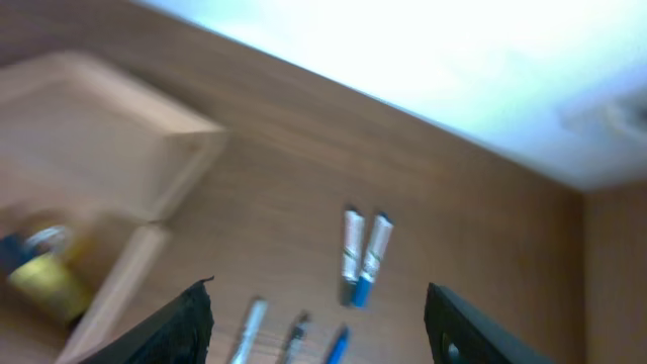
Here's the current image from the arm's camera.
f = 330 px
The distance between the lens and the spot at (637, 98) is 0.424 metres.
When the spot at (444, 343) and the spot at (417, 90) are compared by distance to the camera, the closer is the spot at (444, 343).
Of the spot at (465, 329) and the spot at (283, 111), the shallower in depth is the spot at (465, 329).
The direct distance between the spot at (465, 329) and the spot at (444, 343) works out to 0.015 metres.
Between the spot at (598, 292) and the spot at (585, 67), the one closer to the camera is the spot at (585, 67).
